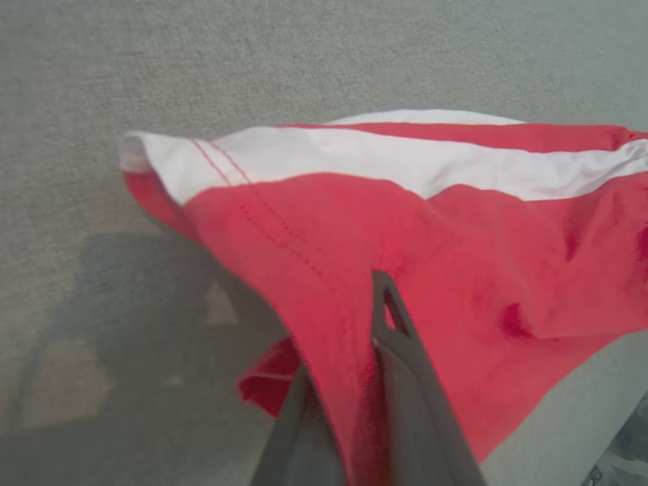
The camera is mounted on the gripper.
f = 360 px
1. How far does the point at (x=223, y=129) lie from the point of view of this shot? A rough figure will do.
0.16 metres.
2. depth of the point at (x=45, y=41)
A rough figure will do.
0.14 metres.
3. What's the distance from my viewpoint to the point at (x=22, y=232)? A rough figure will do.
0.12 metres.
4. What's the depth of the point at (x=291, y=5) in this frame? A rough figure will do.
0.19 metres.
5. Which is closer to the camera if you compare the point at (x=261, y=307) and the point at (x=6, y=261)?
The point at (x=6, y=261).
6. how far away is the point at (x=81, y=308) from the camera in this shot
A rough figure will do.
0.13 metres.
